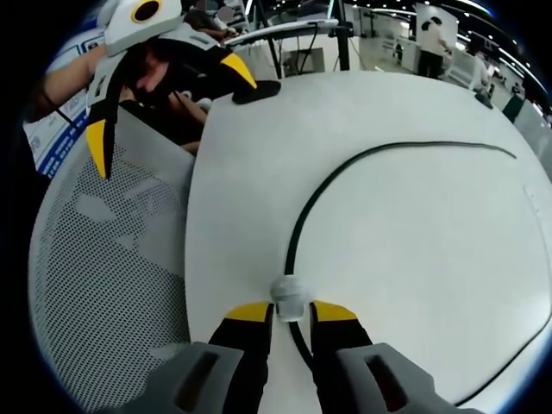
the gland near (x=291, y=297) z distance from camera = 11.2 cm.
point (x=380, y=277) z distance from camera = 12.2 cm.
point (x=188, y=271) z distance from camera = 15.2 cm.
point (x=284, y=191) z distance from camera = 17.8 cm.
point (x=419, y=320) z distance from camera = 9.5 cm.
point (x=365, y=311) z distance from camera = 11.1 cm.
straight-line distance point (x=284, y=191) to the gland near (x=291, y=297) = 10.2 cm.
